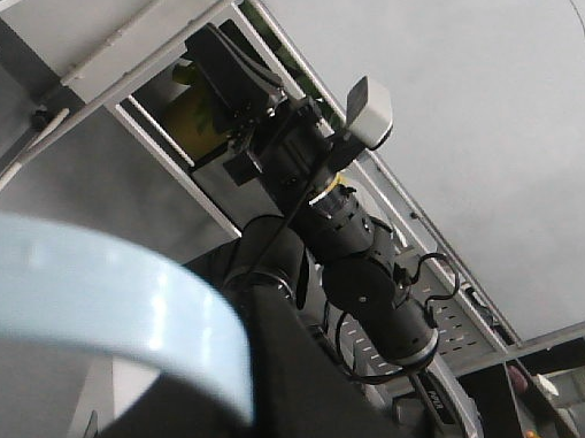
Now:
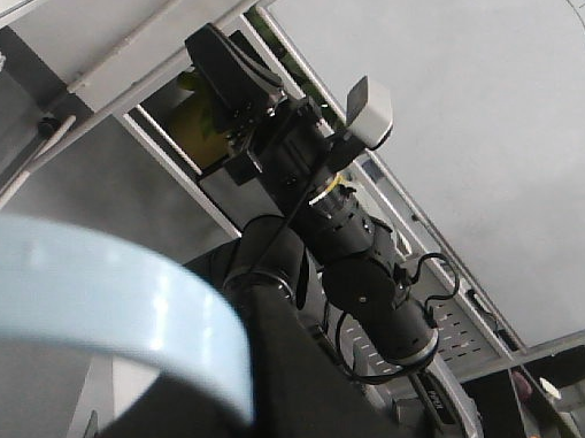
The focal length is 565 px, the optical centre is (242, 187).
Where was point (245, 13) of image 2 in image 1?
[238, 3]
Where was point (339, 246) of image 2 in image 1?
moved
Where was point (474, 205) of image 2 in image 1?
[468, 196]
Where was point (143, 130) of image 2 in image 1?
[136, 122]
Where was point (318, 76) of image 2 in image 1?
[313, 69]
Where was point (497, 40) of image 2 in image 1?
[490, 29]
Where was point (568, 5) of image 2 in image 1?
out of view
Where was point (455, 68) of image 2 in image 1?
[449, 57]
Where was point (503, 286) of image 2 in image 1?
[498, 279]
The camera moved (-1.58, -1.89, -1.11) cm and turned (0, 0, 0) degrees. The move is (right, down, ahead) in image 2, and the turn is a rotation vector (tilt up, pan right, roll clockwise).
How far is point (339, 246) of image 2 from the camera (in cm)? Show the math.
In image 1: it moved, so can't triangulate
Depth ≈ 45.2 cm
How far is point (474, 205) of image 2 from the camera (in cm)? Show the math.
In image 1: (468, 196)
Lens distortion: small
Without the rotation = (468, 196) rotated by (0, 0, 0) degrees = (468, 196)
Disparity in y = 196 - 205 = -9 px, too small to triangulate
Depth ≈ 129.1 cm
